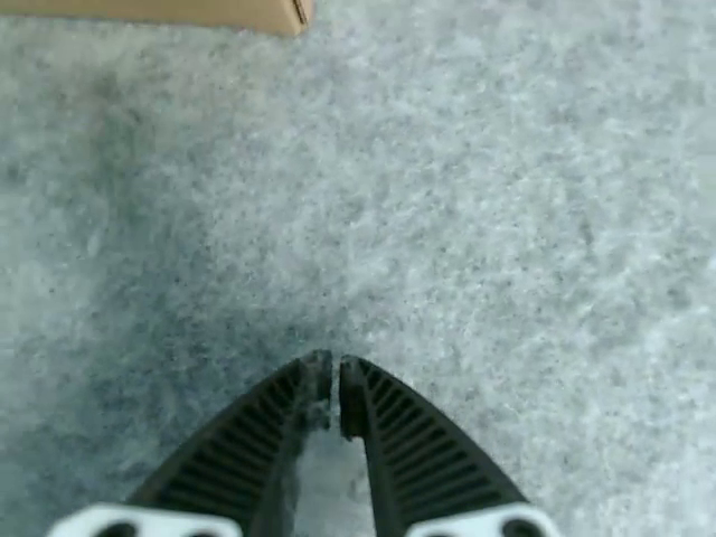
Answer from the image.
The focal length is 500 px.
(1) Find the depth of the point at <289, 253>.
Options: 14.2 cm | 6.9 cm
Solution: 14.2 cm
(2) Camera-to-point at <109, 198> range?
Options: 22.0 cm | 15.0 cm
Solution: 15.0 cm
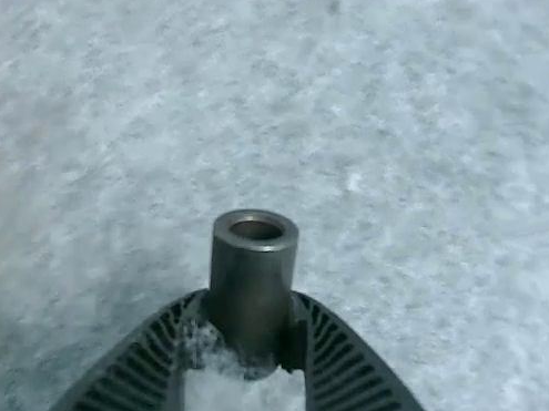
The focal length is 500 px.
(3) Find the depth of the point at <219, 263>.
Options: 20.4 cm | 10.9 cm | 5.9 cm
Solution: 10.9 cm
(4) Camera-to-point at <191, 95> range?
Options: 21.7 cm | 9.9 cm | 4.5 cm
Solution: 21.7 cm
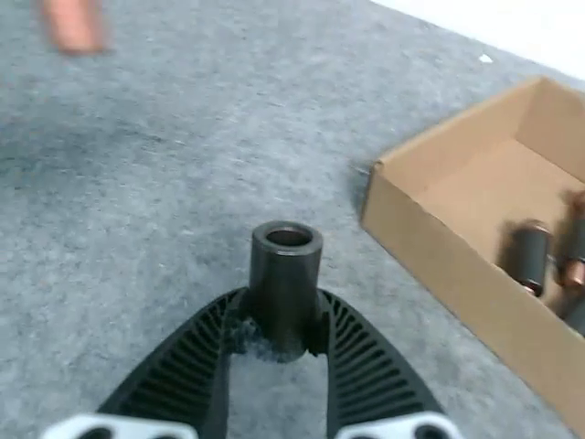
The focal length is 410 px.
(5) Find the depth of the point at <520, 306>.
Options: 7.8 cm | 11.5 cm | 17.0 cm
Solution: 17.0 cm
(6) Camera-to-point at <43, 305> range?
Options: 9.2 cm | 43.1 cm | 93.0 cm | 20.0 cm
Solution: 20.0 cm
